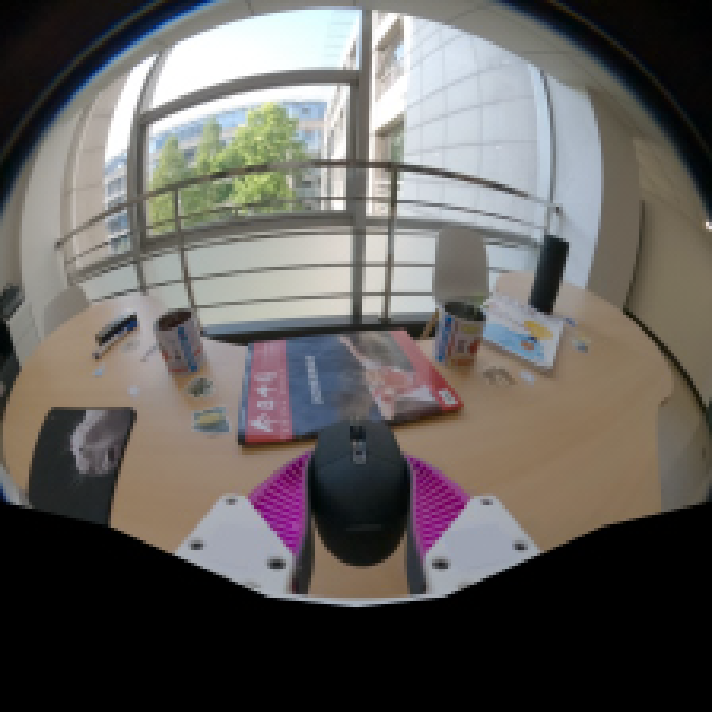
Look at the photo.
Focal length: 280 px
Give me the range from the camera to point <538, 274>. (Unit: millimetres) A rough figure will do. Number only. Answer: 600
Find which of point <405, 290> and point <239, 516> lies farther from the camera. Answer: point <405, 290>
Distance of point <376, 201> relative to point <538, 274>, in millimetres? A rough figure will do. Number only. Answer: 1160
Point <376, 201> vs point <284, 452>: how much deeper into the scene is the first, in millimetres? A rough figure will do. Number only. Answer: 1177
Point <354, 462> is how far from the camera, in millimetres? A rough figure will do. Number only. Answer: 119
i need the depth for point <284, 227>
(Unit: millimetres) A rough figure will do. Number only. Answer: 1528
